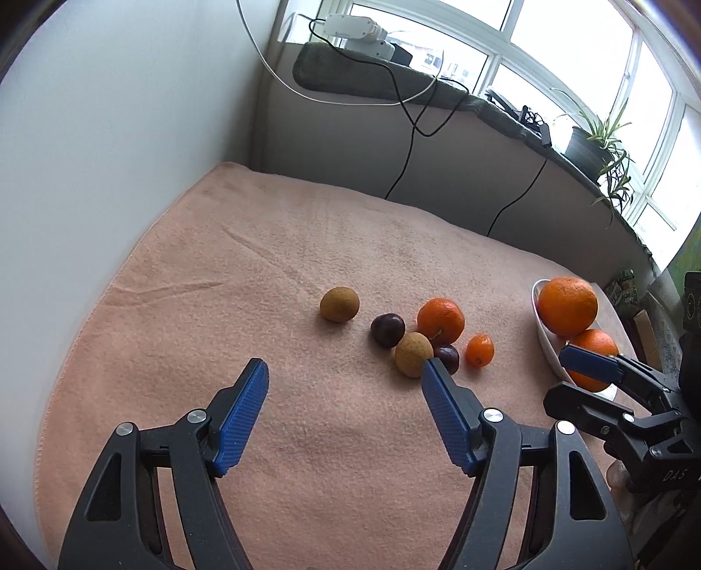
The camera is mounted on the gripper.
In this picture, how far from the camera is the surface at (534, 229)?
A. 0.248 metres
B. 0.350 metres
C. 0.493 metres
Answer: C
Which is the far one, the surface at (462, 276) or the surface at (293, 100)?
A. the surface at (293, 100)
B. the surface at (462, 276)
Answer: A
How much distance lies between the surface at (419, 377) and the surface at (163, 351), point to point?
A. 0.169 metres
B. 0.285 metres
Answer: A
